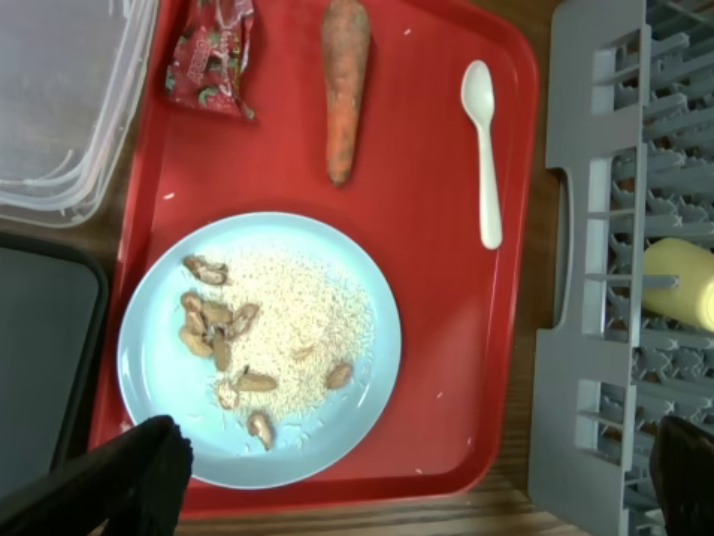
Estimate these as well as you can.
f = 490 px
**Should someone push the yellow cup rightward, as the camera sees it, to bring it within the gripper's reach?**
no

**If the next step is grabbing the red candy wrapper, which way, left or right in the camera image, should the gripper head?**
left

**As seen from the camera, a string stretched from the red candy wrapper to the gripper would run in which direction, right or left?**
right

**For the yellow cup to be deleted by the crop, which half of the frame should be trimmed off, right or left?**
right

